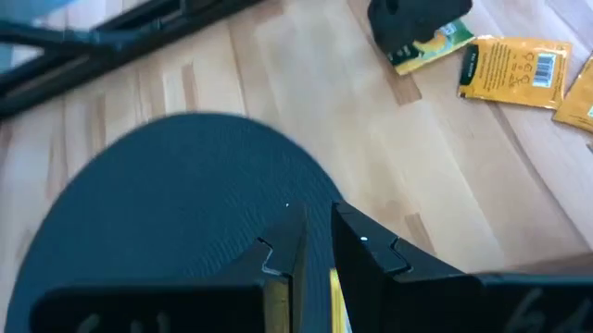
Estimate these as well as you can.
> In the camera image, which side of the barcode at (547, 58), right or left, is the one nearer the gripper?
left
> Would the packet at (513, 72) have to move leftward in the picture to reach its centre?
yes
